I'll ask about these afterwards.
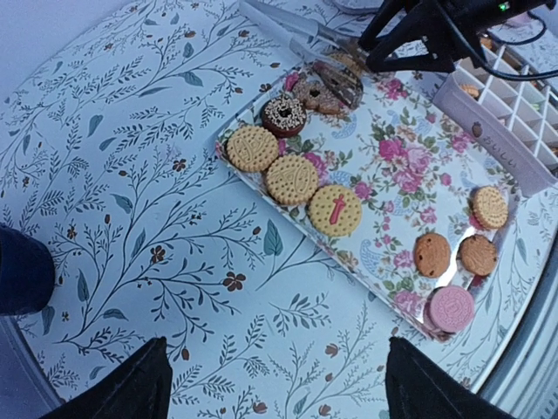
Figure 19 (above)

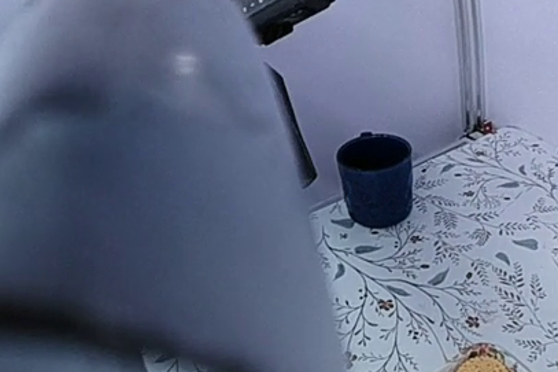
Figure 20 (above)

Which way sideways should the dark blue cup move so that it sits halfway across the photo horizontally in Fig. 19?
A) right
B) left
A)
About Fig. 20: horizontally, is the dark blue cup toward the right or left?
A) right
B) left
A)
